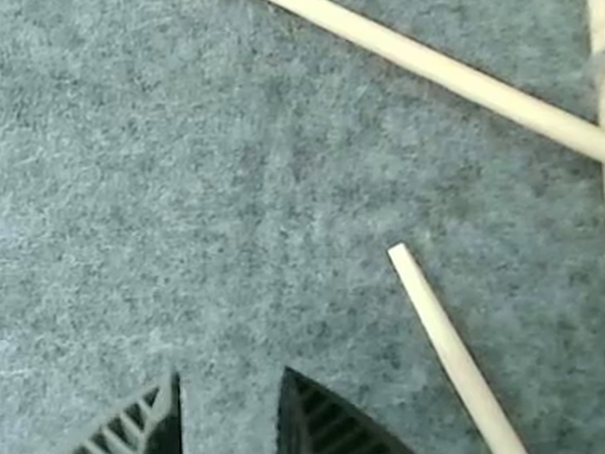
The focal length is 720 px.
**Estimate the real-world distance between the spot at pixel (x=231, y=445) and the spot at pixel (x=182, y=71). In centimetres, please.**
9.0 cm

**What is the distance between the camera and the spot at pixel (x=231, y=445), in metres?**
0.153 m

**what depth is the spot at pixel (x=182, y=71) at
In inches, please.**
7.0 in

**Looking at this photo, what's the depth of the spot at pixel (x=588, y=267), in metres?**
0.152 m

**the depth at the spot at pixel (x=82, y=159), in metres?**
0.177 m

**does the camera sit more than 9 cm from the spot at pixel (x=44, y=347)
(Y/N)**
Y

